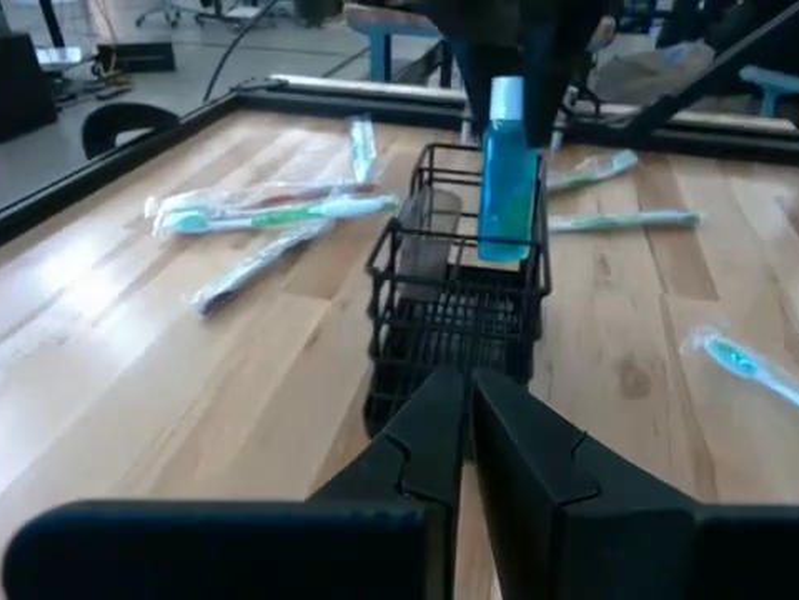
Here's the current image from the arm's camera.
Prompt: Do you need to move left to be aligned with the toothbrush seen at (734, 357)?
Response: no

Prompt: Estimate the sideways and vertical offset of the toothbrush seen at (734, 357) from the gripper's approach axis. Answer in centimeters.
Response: You'd move 17.6 centimeters to the right and 8.0 centimeters down.

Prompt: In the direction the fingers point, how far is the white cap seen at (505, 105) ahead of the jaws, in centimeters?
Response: That'd be 17.5 centimeters.

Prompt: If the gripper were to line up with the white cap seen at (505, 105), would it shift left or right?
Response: From what I can see, right.

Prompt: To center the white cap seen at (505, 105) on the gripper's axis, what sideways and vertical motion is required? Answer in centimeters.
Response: Aligning the claw with the white cap seen at (505, 105) in gripper coordinates takes 3.2 centimeters to the right and 5.7 centimeters up.

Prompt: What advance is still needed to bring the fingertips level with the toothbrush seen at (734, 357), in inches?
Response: Approx. 7.4 inches.

